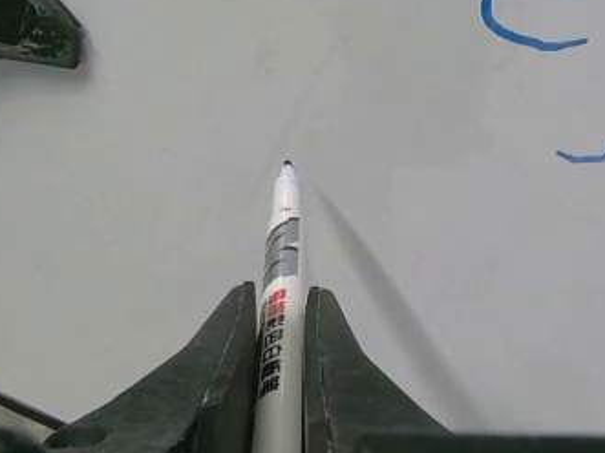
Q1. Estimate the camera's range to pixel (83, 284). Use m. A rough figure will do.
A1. About 0.26 m

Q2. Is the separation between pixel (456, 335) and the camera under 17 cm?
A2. No

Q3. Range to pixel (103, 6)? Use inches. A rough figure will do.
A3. About 9 in

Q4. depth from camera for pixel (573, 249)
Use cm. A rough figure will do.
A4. About 23 cm

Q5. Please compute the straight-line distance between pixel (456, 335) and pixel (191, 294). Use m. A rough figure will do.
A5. About 0.09 m

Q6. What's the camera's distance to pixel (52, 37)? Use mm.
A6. About 220 mm

